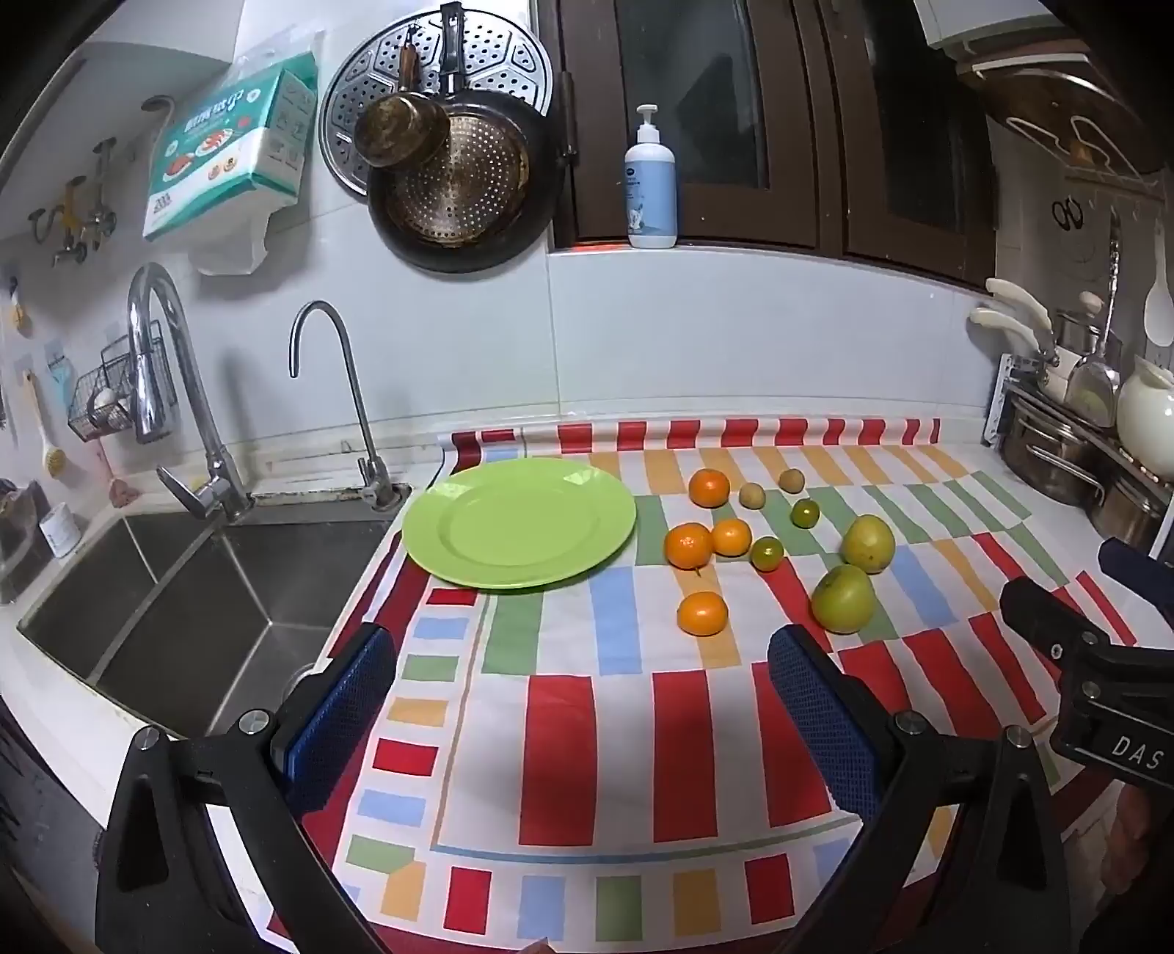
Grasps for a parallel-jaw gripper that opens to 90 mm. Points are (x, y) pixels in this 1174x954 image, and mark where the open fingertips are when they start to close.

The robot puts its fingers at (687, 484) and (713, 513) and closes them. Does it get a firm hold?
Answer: Yes

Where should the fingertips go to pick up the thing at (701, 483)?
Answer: [[678, 492], [738, 495]]

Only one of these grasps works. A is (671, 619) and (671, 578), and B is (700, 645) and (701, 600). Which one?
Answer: B

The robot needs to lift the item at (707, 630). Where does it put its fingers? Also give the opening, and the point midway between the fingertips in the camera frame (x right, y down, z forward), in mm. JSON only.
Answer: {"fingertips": [[699, 659], [705, 589]], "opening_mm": 69, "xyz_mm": [86, 87, 304]}

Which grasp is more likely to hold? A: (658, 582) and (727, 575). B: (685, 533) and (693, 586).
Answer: B

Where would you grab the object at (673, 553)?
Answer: [[645, 560], [729, 555]]

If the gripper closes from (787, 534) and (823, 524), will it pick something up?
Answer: No

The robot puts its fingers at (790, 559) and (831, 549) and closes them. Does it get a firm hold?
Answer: No

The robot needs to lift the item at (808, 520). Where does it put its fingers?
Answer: [[785, 523], [823, 516]]

